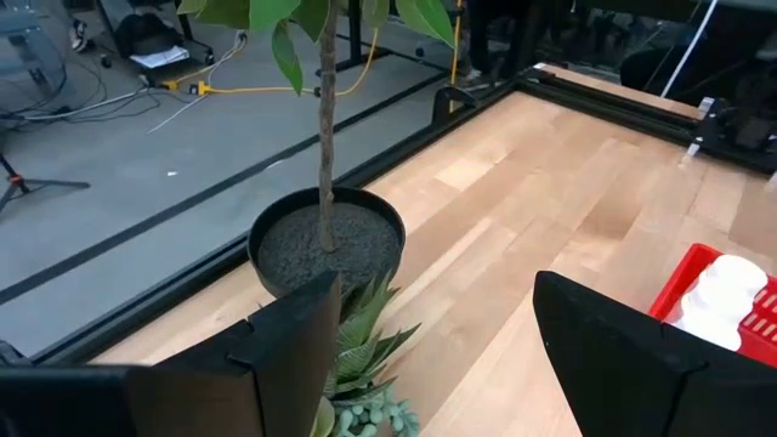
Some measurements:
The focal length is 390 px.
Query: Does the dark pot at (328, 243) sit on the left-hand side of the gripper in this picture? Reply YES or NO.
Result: YES
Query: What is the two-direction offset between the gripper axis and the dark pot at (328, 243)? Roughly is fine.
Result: left 6 centimeters and down 6 centimeters
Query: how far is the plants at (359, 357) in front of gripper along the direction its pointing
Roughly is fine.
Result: approx. 9 centimeters
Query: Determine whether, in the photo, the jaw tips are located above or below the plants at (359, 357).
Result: above
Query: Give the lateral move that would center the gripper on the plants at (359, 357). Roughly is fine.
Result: left 3 centimeters
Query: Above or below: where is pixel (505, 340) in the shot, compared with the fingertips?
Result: below
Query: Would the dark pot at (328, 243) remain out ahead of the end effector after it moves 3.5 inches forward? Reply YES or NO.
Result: YES
